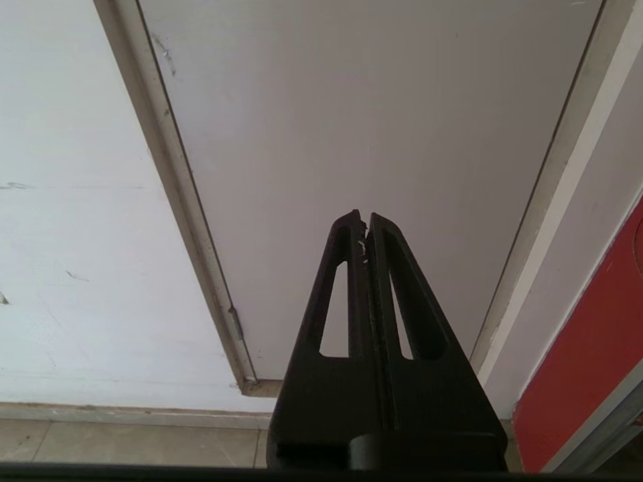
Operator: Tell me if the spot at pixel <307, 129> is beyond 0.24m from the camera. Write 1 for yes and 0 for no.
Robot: 1
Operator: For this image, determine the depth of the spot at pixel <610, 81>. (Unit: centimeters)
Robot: approximately 49.7cm
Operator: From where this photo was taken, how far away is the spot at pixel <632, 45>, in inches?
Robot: approximately 18.2in
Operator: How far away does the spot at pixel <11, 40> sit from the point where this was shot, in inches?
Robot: approximately 19.5in
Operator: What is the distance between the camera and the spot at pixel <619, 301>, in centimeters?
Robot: approximately 61.6cm
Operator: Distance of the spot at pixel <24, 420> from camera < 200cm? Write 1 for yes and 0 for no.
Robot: 1
